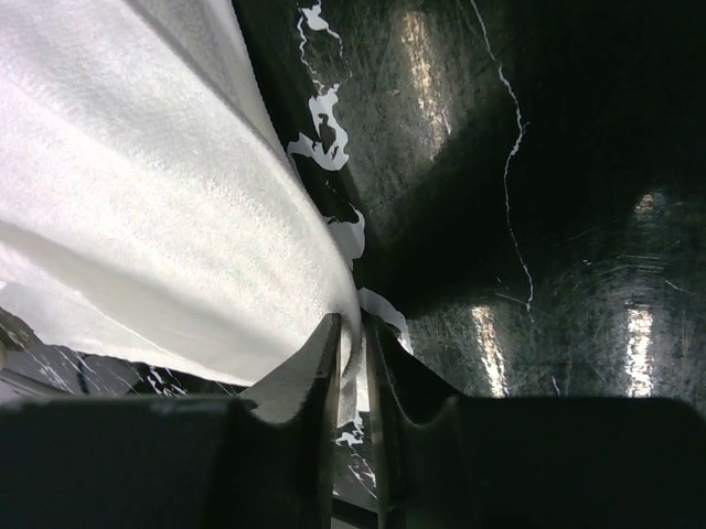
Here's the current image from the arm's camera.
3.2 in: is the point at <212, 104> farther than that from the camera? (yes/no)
Yes.
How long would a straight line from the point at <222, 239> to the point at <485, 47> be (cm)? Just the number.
10.6
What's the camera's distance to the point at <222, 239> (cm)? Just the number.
15.3
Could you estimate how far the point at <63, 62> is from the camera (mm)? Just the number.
134
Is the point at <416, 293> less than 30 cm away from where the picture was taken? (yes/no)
Yes.
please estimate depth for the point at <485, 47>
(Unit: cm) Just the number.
8.4
